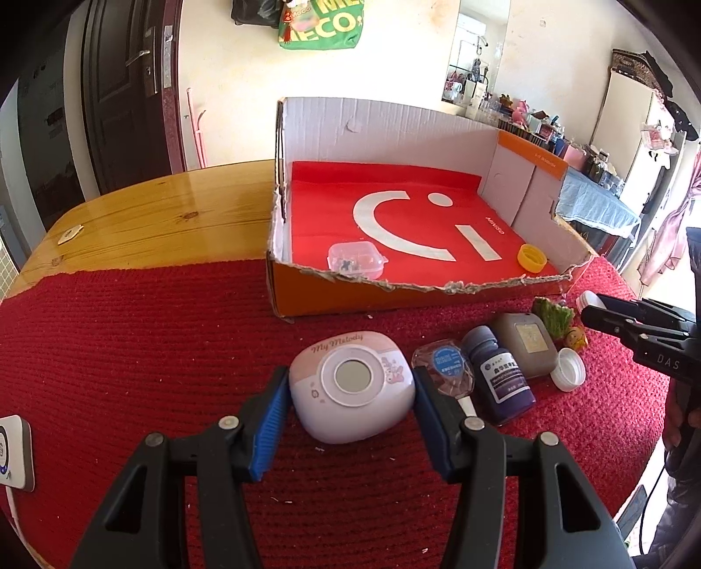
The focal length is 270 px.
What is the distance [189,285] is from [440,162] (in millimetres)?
323

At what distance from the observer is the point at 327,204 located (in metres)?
0.267

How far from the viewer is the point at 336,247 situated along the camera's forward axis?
187 millimetres

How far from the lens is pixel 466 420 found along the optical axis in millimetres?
74

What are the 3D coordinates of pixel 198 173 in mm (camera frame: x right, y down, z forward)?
(-243, -208, 341)

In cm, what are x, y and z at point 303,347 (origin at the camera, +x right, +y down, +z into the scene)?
(-2.8, 2.6, 15.5)

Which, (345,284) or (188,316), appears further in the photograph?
(188,316)

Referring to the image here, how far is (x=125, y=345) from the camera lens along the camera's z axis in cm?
13.5

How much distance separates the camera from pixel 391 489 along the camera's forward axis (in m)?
0.106

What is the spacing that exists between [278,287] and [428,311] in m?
0.103

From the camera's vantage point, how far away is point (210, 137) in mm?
953

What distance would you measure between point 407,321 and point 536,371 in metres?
0.096

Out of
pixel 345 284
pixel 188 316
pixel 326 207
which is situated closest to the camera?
pixel 345 284

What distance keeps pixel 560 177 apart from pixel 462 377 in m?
0.245

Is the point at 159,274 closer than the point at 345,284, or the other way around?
the point at 345,284

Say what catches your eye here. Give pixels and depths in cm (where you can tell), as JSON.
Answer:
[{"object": "yellow cap", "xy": [531, 258], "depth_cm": 22.6}, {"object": "brown jar", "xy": [525, 343], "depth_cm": 14.8}, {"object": "white cap", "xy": [568, 368], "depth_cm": 14.4}, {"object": "clear plastic case", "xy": [356, 260]}, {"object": "purple bottle", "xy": [503, 377], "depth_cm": 12.4}, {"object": "open cardboard box", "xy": [503, 286], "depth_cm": 14.2}]

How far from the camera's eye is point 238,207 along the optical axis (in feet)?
0.871

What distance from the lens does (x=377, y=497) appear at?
0.103 m
